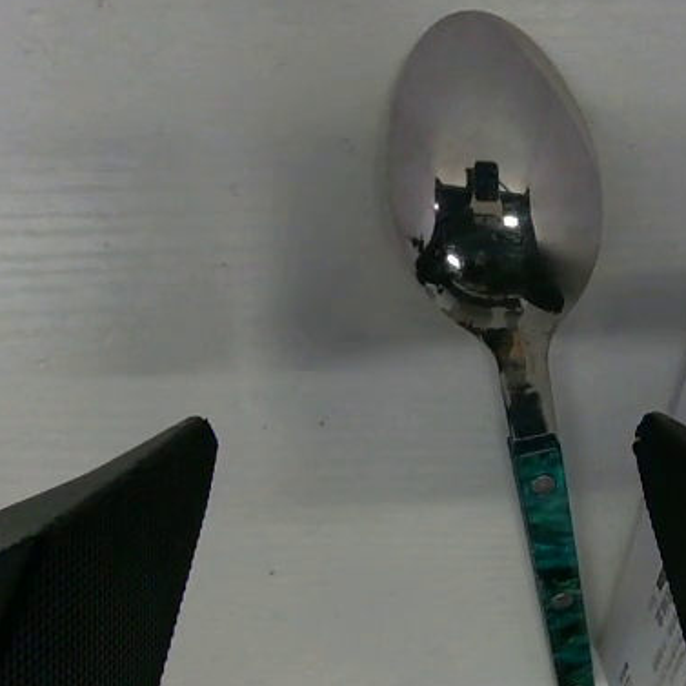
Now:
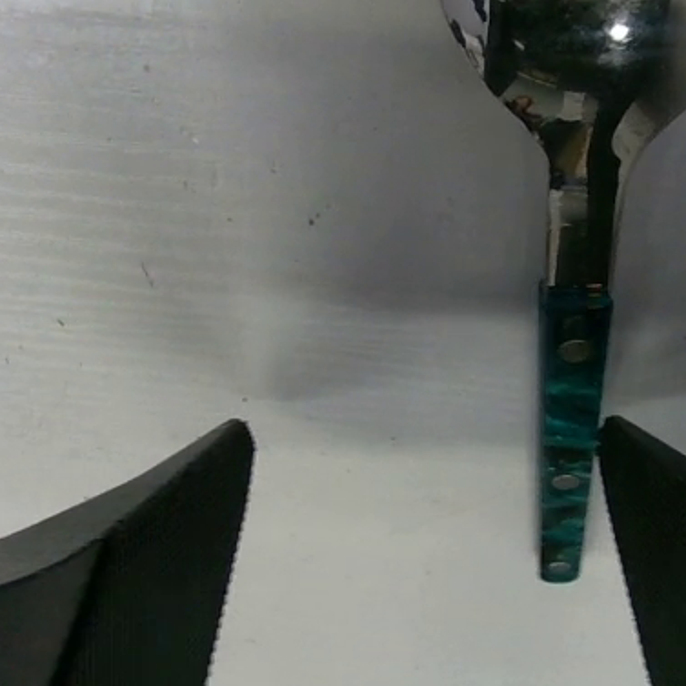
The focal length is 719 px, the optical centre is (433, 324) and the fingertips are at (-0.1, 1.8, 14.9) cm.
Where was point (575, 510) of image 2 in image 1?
[577, 627]
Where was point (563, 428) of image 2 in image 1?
[548, 551]
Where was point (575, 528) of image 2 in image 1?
[582, 646]
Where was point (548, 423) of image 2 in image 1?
[536, 548]
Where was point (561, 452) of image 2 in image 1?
[552, 572]
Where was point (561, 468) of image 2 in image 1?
[556, 588]
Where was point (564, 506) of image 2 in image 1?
[567, 625]
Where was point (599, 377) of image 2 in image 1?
[566, 503]
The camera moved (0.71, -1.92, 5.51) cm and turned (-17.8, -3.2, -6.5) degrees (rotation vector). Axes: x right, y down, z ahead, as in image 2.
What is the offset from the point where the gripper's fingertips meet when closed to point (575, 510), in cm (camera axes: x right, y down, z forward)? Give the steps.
Match in image 1: (577, 627)
Lens distortion: small
Corrected for the turn = (577, 627) rotated by (17.8, 3.2, 6.5) degrees = (586, 405)
Shift in y = 405 - 510 = -105 px
Pixels from centre = 405 - 324 = 81 px
Depth = (focal length × move down - pixels from centre × move ahead) / shift = (719 × (-1.92) - 81 × 5.51) / (-105) = (-1380.48 - 446.31) / (-105) = -1826.79 / (-105) = 17.4 cm
Right of the camera = (x - centre x) × depth / focal length = (575 - 433) × 17.4 / 719 = 3.4 cm
Down from the camera = (y - centre y) × depth / focal length = (510 - 324) × 17.4 / 719 = 4.5 cm
From the fingertips = (right, down, depth) - fingertips = (3.4, 4.5, 17.4) - (-0.1, 1.8, 14.9) = (3.5, 2.7, 2.5) cm
Between the fingers? no
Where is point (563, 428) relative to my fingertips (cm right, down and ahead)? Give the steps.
Match in image 1: (548, 551)
Lens distortion: small
Corrected for the turn = (548, 551) rotated by (17.8, 3.2, 6.5) degrees = (570, 335)
Shift in y = 335 - 428 = -93 px
Pixels from centre = 335 - 324 = 11 px
Depth = (focal length × move down - pixels from centre × move ahead) / shift = (719 × (-1.92) - 11 × 5.51) / (-93) = (-1380.48 - 60.61) / (-93) = -1441.09 / (-93) = 15.5 cm
Right of the camera = (x - centre x) × depth / focal length = (563 - 433) × 15.5 / 719 = 2.8 cm
Down from the camera = (y - centre y) × depth / focal length = (428 - 324) × 15.5 / 719 = 2.2 cm
From the fingertips = (right, down, depth) - fingertips = (2.8, 2.2, 15.5) - (-0.1, 1.8, 14.9) = (2.9, 0.4, 0.6) cm
Between the fingers? maybe
